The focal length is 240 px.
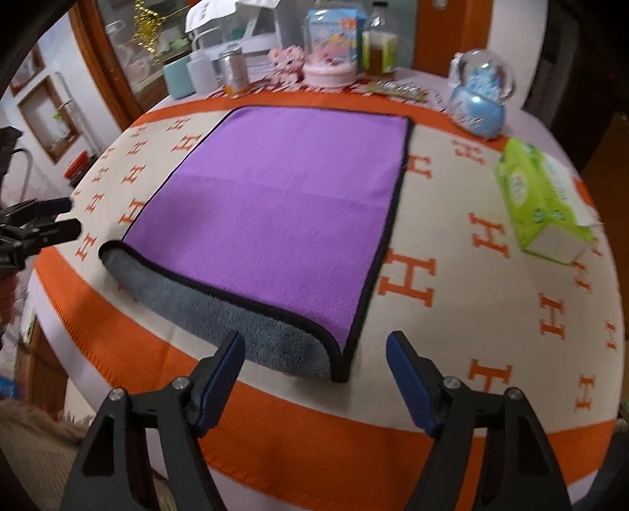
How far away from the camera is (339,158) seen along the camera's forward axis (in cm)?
25.0

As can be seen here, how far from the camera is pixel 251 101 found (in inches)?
14.42

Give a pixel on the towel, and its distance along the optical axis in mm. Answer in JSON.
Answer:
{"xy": [282, 212], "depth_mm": 223}

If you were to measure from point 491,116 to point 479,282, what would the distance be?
27.5cm

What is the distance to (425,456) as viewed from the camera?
122mm

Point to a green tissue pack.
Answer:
[538,200]

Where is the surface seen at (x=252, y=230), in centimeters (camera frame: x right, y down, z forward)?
(-5.8, -3.7, 21.6)

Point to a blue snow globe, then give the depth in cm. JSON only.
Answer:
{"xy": [479, 98], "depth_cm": 22.4}

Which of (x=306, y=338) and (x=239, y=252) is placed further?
(x=239, y=252)

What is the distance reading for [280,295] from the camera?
0.609 ft

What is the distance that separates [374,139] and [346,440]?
314mm

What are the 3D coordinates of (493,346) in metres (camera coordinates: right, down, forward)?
(0.148, 0.063, 0.153)

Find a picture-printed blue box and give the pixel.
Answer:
(333, 35)

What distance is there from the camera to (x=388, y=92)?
34.4 centimetres

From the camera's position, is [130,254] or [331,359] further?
[130,254]

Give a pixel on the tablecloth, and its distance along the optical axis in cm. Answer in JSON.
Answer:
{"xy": [471, 274], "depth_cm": 18.2}

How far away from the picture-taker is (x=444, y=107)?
0.329 m

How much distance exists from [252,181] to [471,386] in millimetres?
288

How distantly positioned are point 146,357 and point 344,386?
17.6 cm

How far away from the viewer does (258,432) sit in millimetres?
142

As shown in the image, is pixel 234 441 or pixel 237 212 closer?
pixel 234 441

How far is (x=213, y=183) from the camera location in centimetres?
25.2
